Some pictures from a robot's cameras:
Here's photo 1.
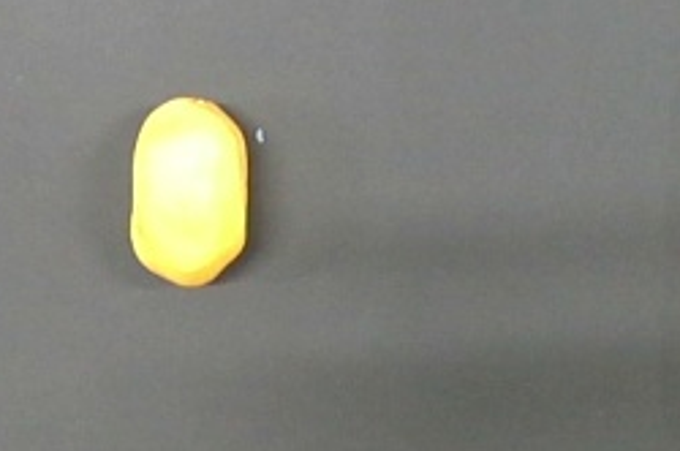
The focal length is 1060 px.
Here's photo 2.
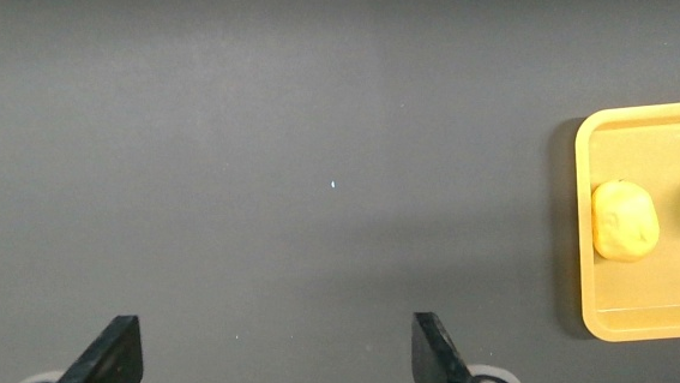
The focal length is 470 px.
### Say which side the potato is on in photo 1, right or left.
left

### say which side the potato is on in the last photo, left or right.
right

